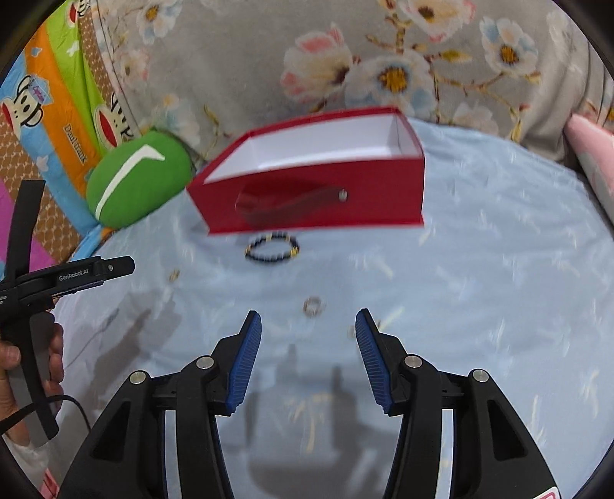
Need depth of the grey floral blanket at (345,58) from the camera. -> 14.7 inches.
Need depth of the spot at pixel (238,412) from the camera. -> 5.9 inches.
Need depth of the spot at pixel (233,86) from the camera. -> 18.1 inches.
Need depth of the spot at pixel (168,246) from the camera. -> 14.5 inches.
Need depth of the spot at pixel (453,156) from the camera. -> 14.2 inches.
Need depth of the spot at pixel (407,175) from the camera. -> 9.1 inches.
